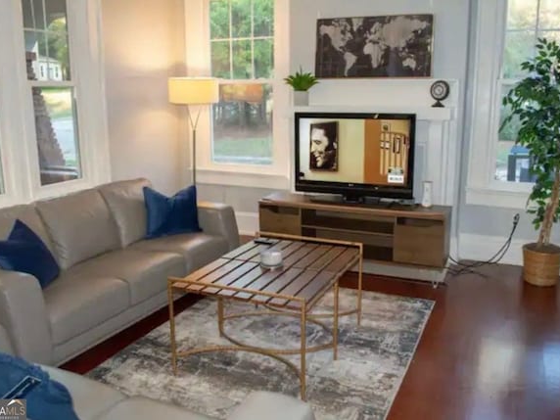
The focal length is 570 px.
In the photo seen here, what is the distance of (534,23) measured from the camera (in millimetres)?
4487

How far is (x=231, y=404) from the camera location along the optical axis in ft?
8.87

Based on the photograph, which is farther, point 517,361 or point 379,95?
point 379,95

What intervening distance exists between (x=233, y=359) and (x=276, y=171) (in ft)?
9.05

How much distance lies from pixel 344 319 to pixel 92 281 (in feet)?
5.20

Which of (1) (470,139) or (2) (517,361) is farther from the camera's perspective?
(1) (470,139)

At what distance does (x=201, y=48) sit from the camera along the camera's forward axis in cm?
570

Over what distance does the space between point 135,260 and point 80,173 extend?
1.61m

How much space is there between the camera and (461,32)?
4484 millimetres

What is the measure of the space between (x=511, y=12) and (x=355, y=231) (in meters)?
2.14

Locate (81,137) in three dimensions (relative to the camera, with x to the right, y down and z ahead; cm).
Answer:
(-168, -61, 480)

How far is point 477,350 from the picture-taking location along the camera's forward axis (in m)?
3.29

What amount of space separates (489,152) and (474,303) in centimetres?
142

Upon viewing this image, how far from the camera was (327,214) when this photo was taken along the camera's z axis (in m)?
4.81

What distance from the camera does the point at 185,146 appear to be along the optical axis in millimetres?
5999

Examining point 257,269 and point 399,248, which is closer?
point 257,269

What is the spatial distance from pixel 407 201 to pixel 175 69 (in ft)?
9.02

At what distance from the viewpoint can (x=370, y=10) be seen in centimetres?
469

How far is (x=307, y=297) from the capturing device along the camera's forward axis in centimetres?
274

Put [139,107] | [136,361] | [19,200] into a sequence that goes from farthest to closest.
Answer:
[139,107] > [19,200] > [136,361]

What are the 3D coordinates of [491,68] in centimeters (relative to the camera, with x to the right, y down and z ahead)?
(172, -115, 463)

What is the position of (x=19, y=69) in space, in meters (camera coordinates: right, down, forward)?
(-1.90, -1.03, 4.13)

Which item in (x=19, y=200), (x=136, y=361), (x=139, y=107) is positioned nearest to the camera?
(x=136, y=361)
